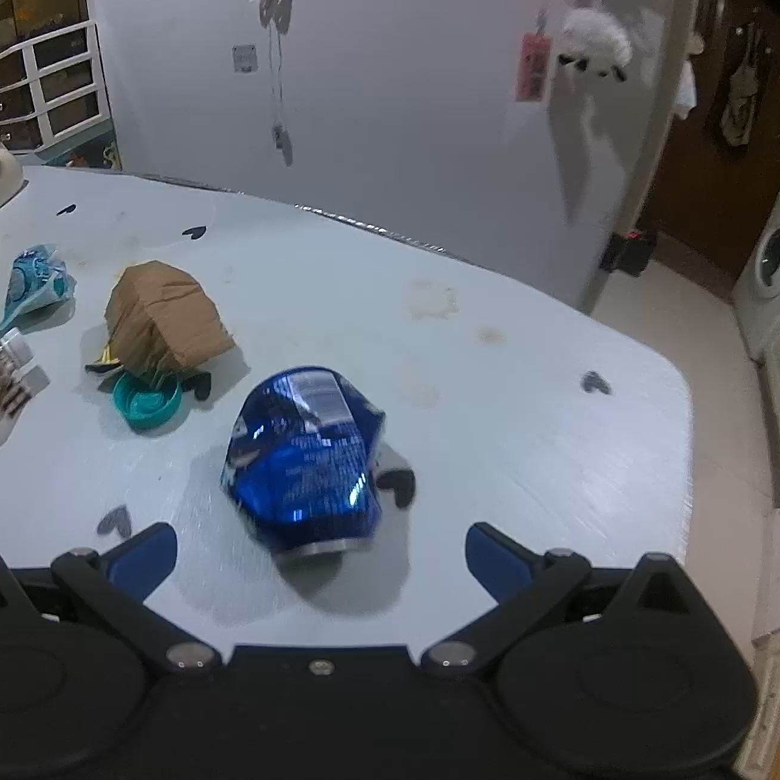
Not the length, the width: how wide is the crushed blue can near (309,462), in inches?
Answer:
Maybe 3.2 inches.
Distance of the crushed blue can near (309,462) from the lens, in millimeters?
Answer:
Its depth is about 216 millimeters.
